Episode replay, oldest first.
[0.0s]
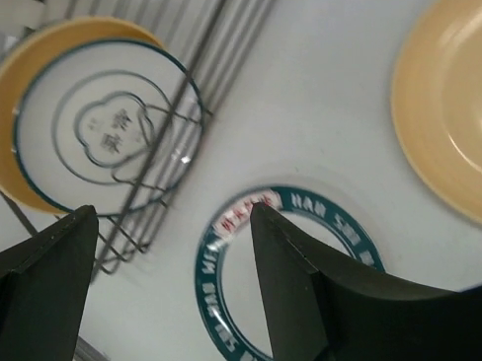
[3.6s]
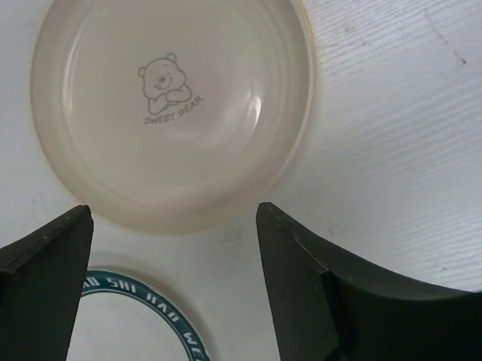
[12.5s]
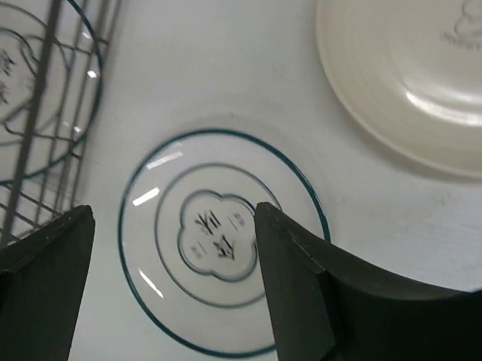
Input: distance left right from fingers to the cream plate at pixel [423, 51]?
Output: right: 15.2 cm
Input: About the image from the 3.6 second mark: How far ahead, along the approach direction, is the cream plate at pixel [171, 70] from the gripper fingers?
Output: 13.8 cm
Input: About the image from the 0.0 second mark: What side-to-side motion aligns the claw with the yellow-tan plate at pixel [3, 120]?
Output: left: 14.6 cm
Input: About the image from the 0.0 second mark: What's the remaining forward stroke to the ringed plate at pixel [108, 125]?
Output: 18.6 cm
